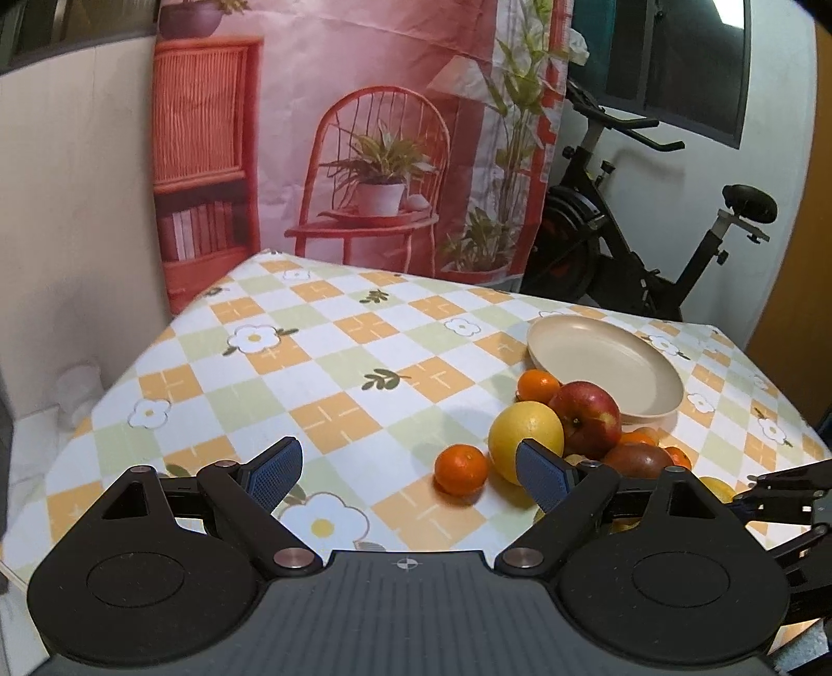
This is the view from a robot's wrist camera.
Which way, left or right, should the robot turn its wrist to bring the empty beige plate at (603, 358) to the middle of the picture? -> Right
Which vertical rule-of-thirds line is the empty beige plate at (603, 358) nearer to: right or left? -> Right
